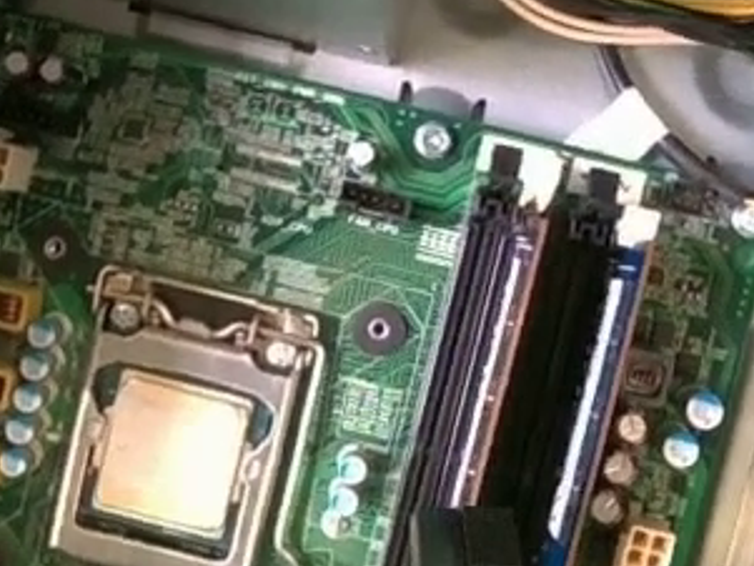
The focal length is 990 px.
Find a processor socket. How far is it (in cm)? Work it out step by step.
Pixel: (186, 454)
Edges: (79, 421), (296, 460)
Size in the image = √((296 - 79)² + (460 - 421)²) = 220 px
Actual size ≈ 4.9 cm
Depth = focal length · actual size / size in the image = 990 · 4.9 / 220 = 22.1 cm
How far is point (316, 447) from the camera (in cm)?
22.5
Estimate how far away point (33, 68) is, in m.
0.219
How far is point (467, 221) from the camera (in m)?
0.215
